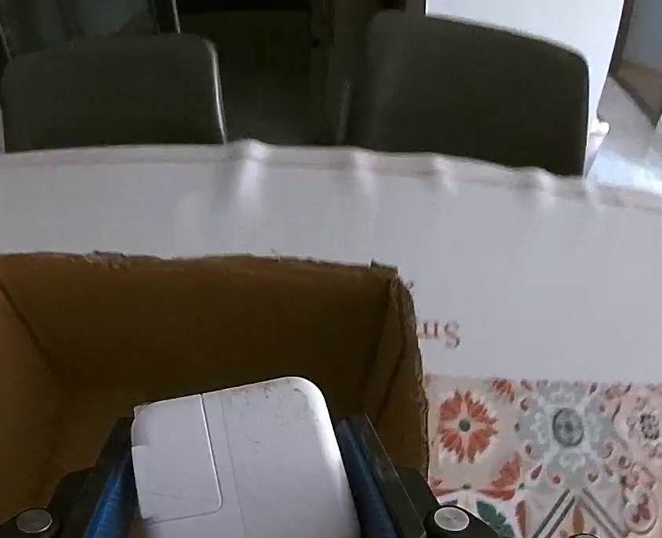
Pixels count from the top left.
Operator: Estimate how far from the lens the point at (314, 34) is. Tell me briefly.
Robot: Its depth is about 1485 millimeters.
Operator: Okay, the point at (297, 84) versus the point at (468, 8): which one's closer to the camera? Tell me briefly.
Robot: Pretty sure it's the point at (468, 8).
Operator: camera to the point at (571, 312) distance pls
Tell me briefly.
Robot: It's about 416 millimeters away.
